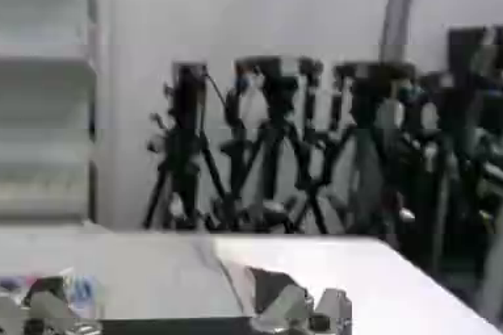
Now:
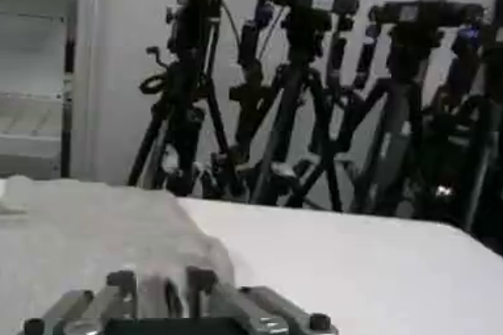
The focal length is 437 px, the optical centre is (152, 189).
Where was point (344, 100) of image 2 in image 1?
[321, 143]
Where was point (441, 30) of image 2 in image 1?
[391, 83]
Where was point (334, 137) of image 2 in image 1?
[316, 174]
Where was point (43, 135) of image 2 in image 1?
[73, 195]
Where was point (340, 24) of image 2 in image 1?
[309, 83]
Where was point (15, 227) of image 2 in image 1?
[69, 261]
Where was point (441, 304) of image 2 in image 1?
[346, 289]
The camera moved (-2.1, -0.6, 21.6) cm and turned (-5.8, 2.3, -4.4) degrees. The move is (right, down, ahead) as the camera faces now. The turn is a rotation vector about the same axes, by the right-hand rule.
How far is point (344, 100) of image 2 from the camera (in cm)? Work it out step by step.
In image 1: (321, 143)
Lens distortion: small
Corrected for the turn = (321, 143) rotated by (5.8, -2.3, 4.4) degrees = (308, 111)
Parallax in x = 308 − 344 = -36 px
Pixels from centre = 308 − 152 = 156 px
Depth = (focal length × move right − pixels from centre × move ahead) ÷ parallax = (437 × (-2.1) − 156 × 21.6) ÷ (-36) = (-917.7 − 3369.6) ÷ (-36) = -4287.3 ÷ (-36) = 119.1 cm
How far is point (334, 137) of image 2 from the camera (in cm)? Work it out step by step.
In image 1: (316, 174)
Lens distortion: small
Corrected for the turn = (316, 174) rotated by (5.8, -2.3, 4.4) degrees = (300, 142)
Parallax in x = 300 − 334 = -34 px
Pixels from centre = 300 − 152 = 148 px
Depth = (focal length × move right − pixels from centre × move ahead) ÷ parallax = (437 × (-2.1) − 148 × 21.6) ÷ (-34) = (-917.7 − 3196.8) ÷ (-34) = -4114.5 ÷ (-34) = 121.0 cm
